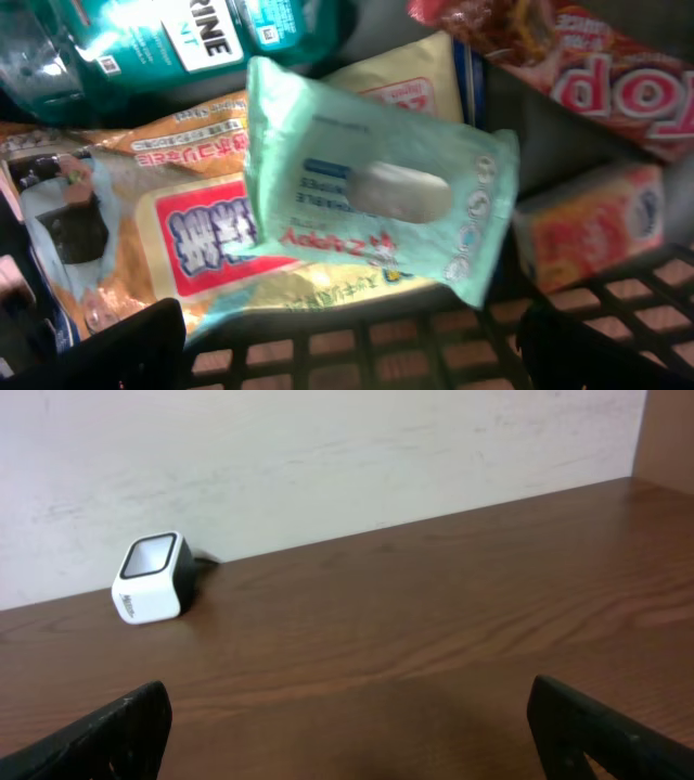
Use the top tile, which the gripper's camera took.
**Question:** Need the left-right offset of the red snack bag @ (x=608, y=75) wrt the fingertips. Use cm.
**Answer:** 12.2 centimetres to the right

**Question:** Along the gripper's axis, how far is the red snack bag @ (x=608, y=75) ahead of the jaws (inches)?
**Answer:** approx. 4.0 inches

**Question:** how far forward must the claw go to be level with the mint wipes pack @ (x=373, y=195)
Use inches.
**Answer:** approx. 2.4 inches

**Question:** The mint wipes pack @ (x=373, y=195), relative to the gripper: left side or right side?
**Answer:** right

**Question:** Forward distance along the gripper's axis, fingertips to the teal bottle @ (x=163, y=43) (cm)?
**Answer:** approx. 7.4 centimetres

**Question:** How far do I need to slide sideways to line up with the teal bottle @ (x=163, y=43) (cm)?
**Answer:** 7.0 centimetres to the left

